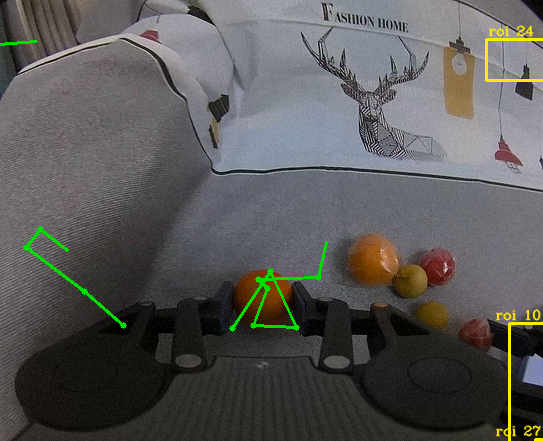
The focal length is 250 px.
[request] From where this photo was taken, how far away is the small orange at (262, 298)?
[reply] approx. 13 cm
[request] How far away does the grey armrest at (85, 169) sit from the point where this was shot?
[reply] approx. 11 cm
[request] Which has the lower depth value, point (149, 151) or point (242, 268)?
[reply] point (149, 151)
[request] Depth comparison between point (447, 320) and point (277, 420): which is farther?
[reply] point (447, 320)
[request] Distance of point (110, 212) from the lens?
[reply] approx. 12 cm
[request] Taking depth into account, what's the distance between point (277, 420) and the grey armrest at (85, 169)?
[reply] approx. 14 cm
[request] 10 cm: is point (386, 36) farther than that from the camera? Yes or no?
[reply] yes
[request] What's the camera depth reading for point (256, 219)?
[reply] approx. 23 cm
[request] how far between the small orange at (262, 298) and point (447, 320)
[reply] approx. 14 cm
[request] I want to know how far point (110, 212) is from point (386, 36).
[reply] approx. 38 cm
